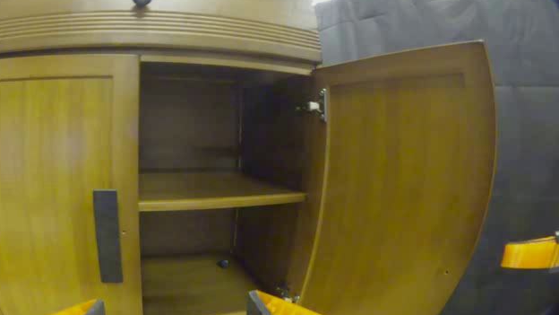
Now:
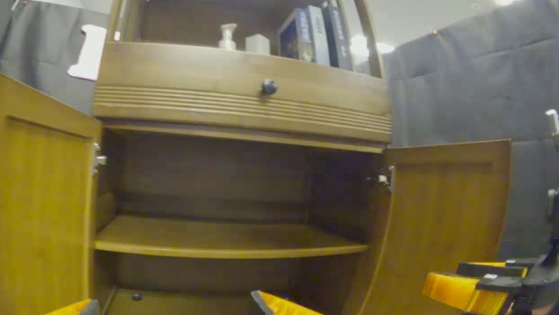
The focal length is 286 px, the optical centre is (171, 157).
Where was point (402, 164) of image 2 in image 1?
moved
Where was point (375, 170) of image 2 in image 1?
moved
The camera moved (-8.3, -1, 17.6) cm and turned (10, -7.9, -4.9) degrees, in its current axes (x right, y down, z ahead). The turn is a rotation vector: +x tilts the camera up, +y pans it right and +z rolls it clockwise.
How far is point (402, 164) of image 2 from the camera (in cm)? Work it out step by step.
Same point in image 1: it moved, so can't triangulate
Depth by eye ≈ 7.8 cm
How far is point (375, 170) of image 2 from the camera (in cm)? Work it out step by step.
Same point in image 1: it moved, so can't triangulate
Depth by eye ≈ 9.5 cm
